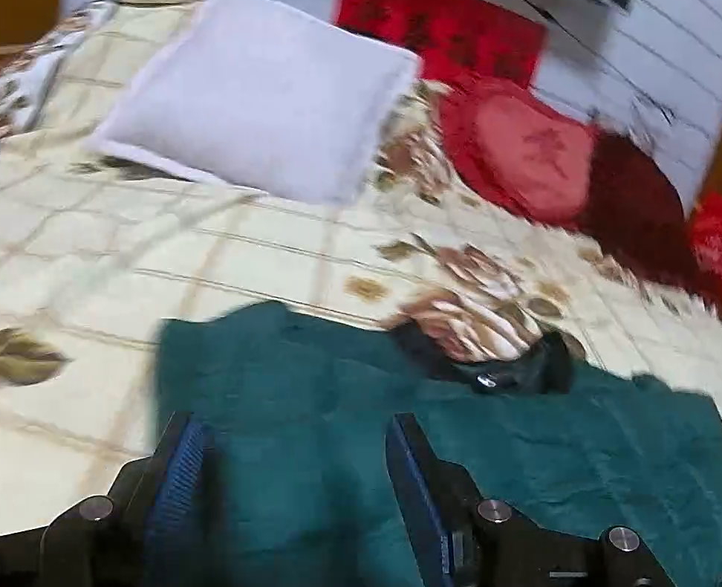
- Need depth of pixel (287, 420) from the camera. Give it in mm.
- ~218 millimeters
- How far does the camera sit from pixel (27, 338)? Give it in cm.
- ~27.1 centimeters
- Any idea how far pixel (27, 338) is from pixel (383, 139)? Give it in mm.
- ~733 millimeters
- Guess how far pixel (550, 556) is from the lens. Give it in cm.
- ~6.6 centimeters
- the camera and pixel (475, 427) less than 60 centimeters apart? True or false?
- true
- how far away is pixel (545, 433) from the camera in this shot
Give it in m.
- ~0.261 meters
